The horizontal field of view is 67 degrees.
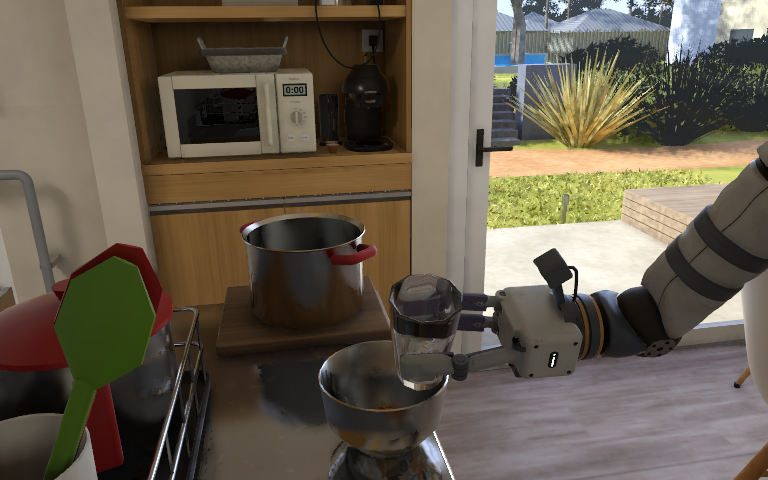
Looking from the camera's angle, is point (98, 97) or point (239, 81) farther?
point (239, 81)

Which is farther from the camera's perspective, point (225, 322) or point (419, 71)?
point (419, 71)

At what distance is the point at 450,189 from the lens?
2167mm

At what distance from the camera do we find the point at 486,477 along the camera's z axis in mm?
1865

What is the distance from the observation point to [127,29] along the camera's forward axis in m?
1.804

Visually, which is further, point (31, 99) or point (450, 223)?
point (450, 223)

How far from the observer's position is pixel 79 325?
35.2 centimetres

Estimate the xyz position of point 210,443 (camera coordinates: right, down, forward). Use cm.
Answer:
(-19.8, 23.3, 66.4)

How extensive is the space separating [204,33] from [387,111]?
761 mm

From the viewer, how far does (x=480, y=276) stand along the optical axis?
2.324 meters

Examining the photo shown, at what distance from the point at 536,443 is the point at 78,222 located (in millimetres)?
1750

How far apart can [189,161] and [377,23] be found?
92.4 cm

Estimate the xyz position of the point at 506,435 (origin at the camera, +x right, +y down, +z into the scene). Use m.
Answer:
(0.435, 0.694, 2.060)

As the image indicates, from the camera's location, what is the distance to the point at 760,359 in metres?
1.012

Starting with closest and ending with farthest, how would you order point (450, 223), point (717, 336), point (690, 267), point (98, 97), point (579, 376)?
point (690, 267) < point (98, 97) < point (450, 223) < point (579, 376) < point (717, 336)

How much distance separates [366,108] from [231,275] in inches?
31.51

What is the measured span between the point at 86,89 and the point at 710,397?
2468 mm

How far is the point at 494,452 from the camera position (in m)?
1.977

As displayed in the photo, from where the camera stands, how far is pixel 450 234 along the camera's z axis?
2225mm

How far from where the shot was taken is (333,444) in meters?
0.659

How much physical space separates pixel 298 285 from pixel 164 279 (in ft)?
4.536

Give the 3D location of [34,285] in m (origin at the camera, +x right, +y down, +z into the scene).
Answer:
(-1.218, 0.159, 2.024)

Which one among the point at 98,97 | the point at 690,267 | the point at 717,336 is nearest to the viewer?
the point at 690,267
